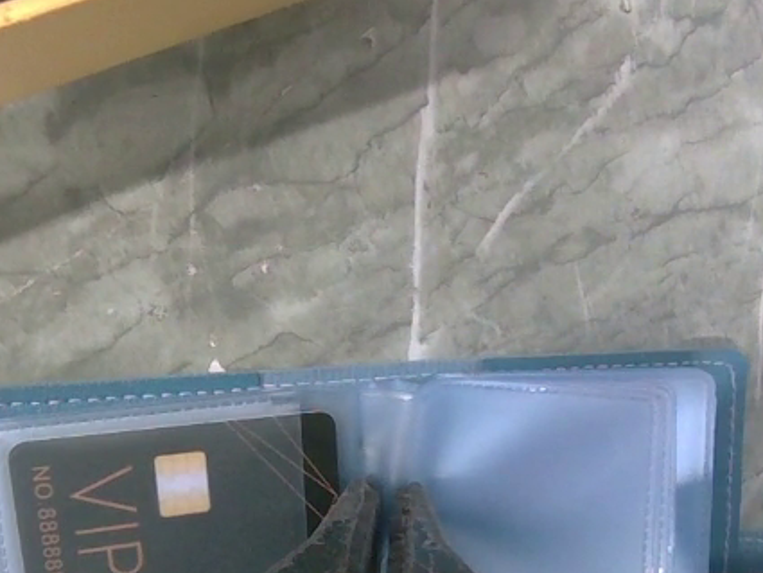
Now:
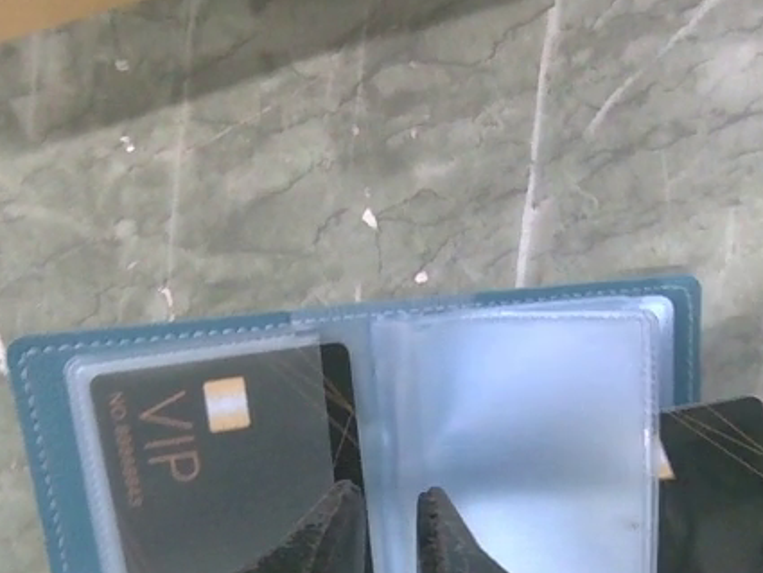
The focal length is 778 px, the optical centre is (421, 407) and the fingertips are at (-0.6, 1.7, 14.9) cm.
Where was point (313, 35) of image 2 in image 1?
[128, 161]
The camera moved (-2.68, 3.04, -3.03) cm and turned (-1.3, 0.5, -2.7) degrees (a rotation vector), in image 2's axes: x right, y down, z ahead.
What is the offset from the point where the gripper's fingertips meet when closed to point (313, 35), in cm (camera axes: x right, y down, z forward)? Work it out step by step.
Same point in image 1: (128, 161)
Lens distortion: small
Corrected for the turn = (128, 161) rotated by (1.3, -0.5, 2.7) degrees = (130, 127)
Shift in x = 130 − 313 = -183 px
Pixels from centre = 130 − 421 = -291 px
Depth = (focal length × move right − pixels from centre × move ahead) ÷ shift = (778 × (-2.68) − (-291) × (-3.03)) ÷ (-183) = (-2085.04 − 881.73) ÷ (-183) = -2966.77 ÷ (-183) = 16.2 cm
Right of the camera = (x − centre x) × depth ÷ focal length = (313 − 421) × 16.2 ÷ 778 = -2.2 cm
Down from the camera = (y − centre y) × depth ÷ focal length = (35 − 407) × 16.2 ÷ 778 = -7.7 cm
From the fingertips = (right, down, depth) − fingertips = (-2.2, -7.7, 16.2) − (-0.6, 1.7, 14.9) = (-1.6, -9.4, 1.3) cm
If I closed now, would that point be between the fingertips? no
